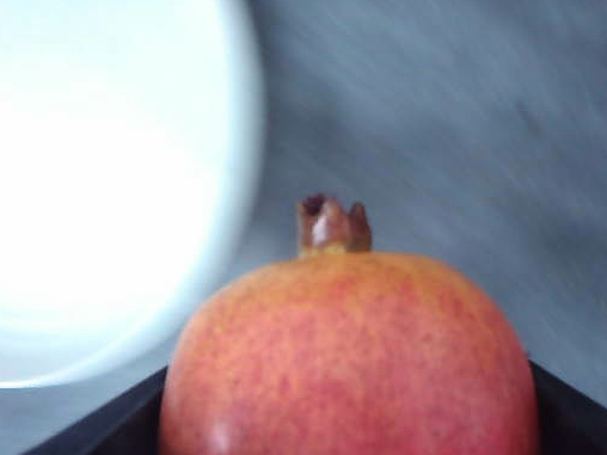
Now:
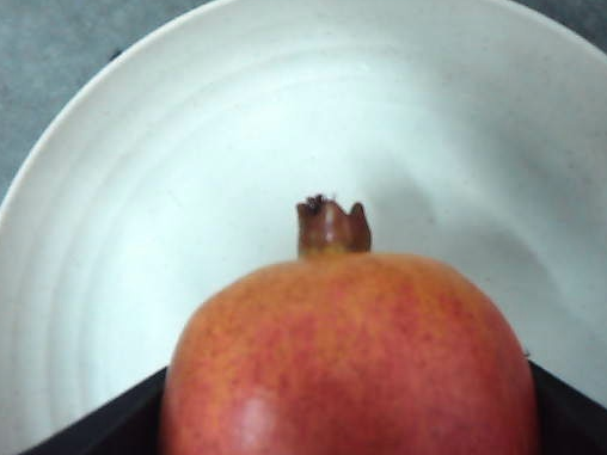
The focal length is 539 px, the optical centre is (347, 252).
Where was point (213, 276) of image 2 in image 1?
out of view
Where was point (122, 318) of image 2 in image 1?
out of view
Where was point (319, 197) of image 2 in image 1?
moved
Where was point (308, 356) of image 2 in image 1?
moved
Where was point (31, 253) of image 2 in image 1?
out of view
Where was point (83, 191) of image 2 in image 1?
out of view
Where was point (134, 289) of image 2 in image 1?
out of view
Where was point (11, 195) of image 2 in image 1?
out of view
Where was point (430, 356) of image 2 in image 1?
moved
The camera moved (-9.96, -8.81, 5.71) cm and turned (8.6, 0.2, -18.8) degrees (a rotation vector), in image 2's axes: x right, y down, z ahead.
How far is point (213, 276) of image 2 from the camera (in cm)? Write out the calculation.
In image 1: out of view, so can't triangulate
Depth: about 16.3 cm
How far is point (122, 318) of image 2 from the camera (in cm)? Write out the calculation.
In image 1: out of view, so can't triangulate
Depth: about 16.3 cm
